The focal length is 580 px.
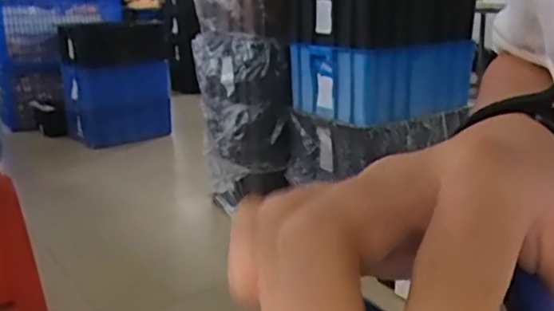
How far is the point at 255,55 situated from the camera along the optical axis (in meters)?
1.886

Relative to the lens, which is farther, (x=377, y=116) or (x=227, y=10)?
(x=227, y=10)

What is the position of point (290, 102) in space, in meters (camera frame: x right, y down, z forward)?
(0.045, -0.182, 1.971)

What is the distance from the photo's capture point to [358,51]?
1.643 metres

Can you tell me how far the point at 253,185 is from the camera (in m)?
2.007

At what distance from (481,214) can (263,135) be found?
1.841 m

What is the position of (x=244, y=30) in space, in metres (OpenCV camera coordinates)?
(-0.106, -0.408, 1.879)

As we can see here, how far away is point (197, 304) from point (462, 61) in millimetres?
1118

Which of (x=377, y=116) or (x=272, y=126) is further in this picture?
(x=272, y=126)

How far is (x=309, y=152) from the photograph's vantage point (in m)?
1.854

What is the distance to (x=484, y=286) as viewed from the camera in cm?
11.5

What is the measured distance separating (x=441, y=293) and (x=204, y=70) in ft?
6.413

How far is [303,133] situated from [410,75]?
15.34 inches

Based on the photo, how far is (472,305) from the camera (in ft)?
0.369

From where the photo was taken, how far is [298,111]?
1890 millimetres

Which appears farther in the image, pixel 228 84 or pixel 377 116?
pixel 228 84

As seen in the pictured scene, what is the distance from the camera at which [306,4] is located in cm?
178.9

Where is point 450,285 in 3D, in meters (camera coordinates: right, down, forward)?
(0.035, 0.026, 0.115)

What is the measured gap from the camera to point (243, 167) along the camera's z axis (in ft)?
6.535

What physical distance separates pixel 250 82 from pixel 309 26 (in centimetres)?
26.6

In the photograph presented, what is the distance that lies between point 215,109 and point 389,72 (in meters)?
0.656
